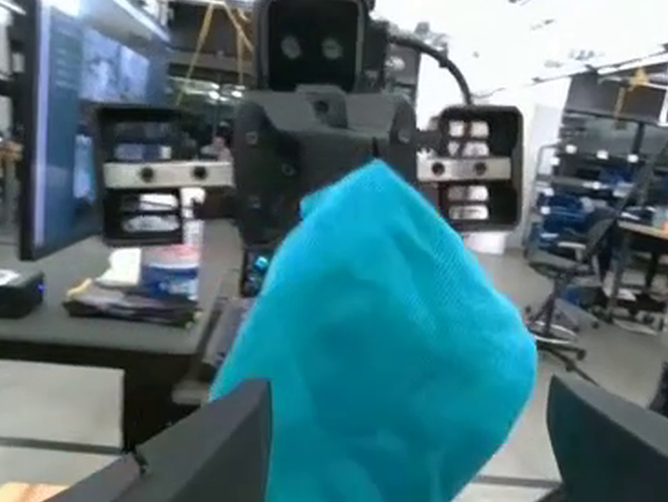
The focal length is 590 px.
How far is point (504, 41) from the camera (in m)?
5.422
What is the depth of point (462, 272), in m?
0.153
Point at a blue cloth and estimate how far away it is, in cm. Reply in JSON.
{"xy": [386, 340], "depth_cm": 14.7}
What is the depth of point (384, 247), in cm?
15.0
